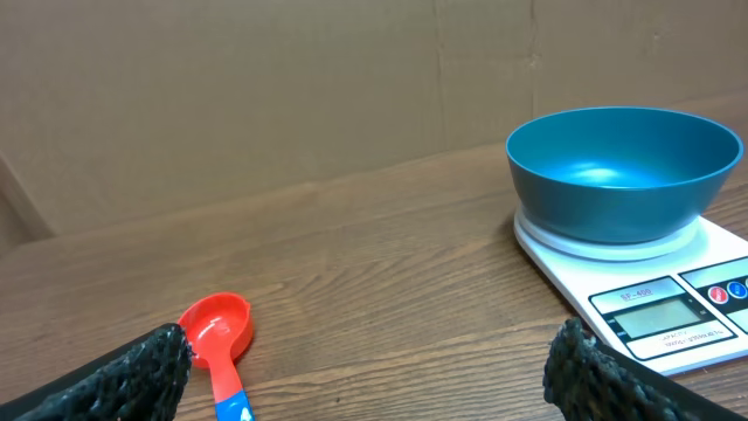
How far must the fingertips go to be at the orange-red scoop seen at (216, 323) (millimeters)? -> 293 millimetres
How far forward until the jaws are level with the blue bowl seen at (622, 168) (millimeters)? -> 287 millimetres
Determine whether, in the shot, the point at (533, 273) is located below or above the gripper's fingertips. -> above
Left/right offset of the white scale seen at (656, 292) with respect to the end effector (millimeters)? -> right: 206 millimetres
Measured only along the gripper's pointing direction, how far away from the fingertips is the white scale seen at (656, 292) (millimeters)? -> 150 millimetres
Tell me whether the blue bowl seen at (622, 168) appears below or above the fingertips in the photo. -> above
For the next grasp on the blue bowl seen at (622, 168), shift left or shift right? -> right
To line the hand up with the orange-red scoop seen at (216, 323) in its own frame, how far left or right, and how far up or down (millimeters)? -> left: 143 millimetres and down: 169 millimetres
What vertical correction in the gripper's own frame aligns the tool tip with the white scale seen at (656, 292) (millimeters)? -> down: 102 millimetres
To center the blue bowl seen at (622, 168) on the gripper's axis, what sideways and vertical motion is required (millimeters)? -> right: 246 millimetres and down: 55 millimetres
